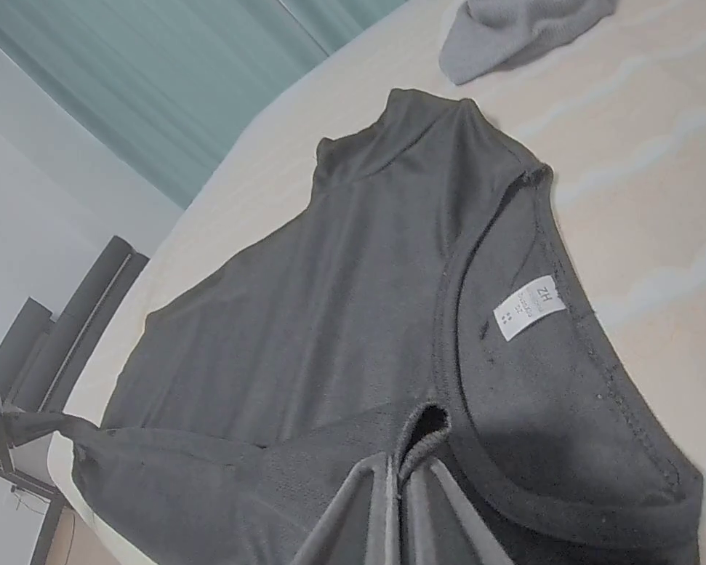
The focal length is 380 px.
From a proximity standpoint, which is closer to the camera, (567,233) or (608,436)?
(608,436)

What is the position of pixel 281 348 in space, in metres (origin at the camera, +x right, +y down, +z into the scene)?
(-0.053, 0.048, 0.272)

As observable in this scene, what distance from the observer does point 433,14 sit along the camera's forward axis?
2.002 ft

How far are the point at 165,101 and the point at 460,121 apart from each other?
7.388ft

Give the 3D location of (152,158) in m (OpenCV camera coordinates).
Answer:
(-1.361, -0.809, 2.307)

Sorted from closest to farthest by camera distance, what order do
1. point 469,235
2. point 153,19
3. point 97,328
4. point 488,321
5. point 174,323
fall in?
point 488,321
point 469,235
point 174,323
point 153,19
point 97,328

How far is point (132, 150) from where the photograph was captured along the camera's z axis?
2.242 metres

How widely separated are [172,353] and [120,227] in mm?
2175

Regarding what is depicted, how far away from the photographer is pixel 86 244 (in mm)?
2007

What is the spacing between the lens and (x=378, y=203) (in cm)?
30.1

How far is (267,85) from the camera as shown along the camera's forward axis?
5.681 feet

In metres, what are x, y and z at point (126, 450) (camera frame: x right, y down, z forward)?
(-0.221, 0.162, 0.321)

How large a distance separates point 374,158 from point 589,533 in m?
0.329

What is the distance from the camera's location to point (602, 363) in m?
0.123

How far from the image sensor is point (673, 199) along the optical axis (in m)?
0.132

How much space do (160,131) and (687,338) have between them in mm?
2575

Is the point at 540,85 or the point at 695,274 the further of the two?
the point at 540,85

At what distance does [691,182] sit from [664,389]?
9.9 cm

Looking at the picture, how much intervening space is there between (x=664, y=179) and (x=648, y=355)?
91mm

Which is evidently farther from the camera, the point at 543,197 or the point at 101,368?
the point at 101,368

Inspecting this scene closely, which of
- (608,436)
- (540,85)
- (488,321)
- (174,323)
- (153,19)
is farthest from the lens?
(153,19)

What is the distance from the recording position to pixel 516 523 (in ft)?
0.340

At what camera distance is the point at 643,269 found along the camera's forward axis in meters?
0.130
